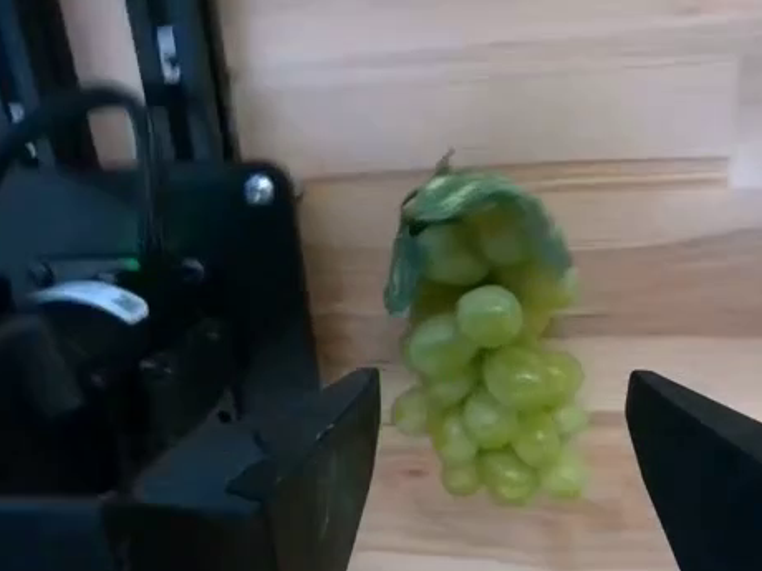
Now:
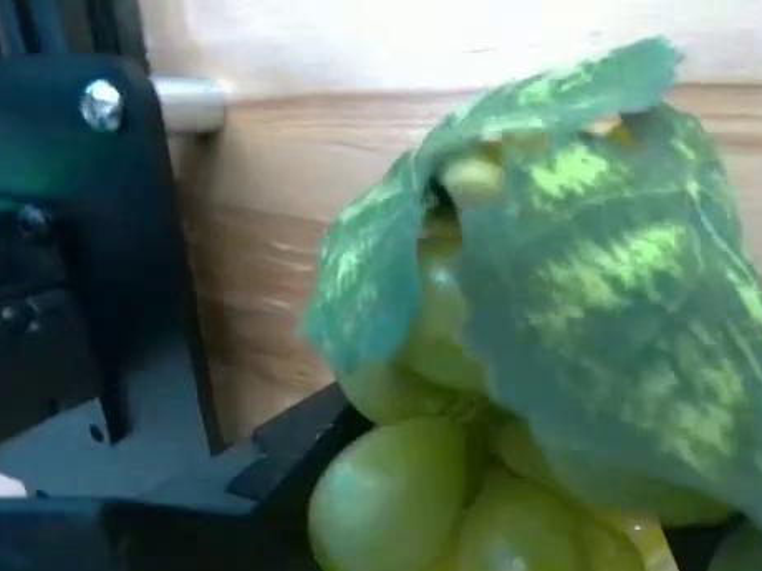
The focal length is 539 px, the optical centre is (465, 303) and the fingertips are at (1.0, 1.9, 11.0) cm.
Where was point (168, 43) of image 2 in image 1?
[256, 144]
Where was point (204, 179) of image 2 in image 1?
[298, 230]
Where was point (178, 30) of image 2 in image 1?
[264, 136]
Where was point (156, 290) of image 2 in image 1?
[283, 304]
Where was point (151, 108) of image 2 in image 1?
[287, 188]
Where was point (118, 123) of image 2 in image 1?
[270, 199]
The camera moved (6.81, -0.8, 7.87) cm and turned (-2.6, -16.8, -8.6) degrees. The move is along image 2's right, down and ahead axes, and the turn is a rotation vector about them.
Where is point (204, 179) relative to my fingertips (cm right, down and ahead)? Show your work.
Match in image 1: (298, 230)
Lens distortion: small
With the camera's turn undone = (298, 230) rotated by (2.6, 16.8, 8.6) degrees = (474, 197)
Disparity in x = 474 − 204 = 270 px
Pixels from centre = 474 − 465 = 9 px
Depth = (focal length × move right − pixels from centre × move ahead) / disparity = (539 × 6.81 − 9 × 7.87) / 270 = (3670.59 − 70.83) / 270 = 3599.76 / 270 = 13.3 cm
Right of the camera = (x − centre x) × depth / focal length = (204 − 465) × 13.3 / 539 = -6.4 cm
Down from the camera = (y − centre y) × depth / focal length = (179 − 303) × 13.3 / 539 = -3.1 cm
Offset = (right, down, depth) − fingertips = (-6.4, -3.1, 13.3) − (1.0, 1.9, 11.0) = (-7.4, -5.0, 2.3) cm
Between the fingers? no
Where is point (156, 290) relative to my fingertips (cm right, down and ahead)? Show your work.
Match in image 1: (283, 304)
Lens distortion: small
With the camera's turn undone = (283, 304) rotated by (2.6, 16.8, 8.6) degrees = (450, 266)
Disparity in x = 450 − 156 = 294 px
Pixels from centre = 450 − 465 = -15 px
Depth = (focal length × move right − pixels from centre × move ahead) / disparity = (539 × 6.81 − (-15) × 7.87) / 294 = (3670.59 − (-118.05)) / 294 = 3788.64 / 294 = 12.9 cm
Right of the camera = (x − centre x) × depth / focal length = (156 − 465) × 12.9 / 539 = -7.4 cm
Down from the camera = (y − centre y) × depth / focal length = (290 − 303) × 12.9 / 539 = -0.3 cm
Offset = (right, down, depth) − fingertips = (-7.4, -0.3, 12.9) − (1.0, 1.9, 11.0) = (-8.4, -2.2, 1.9) cm
Between the fingers? no
